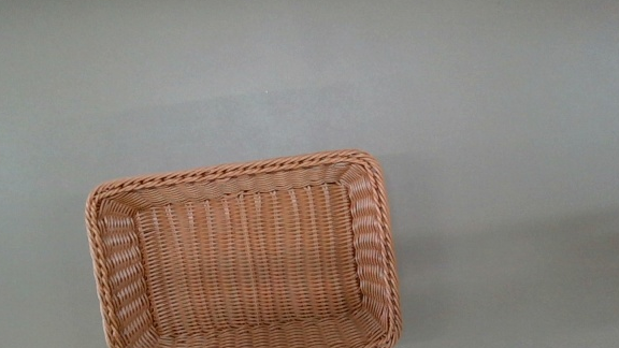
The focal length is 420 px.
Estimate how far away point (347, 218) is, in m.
0.528
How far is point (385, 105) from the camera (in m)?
0.527
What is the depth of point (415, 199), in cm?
53.5
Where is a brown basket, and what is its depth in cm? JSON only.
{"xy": [245, 267], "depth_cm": 53.1}
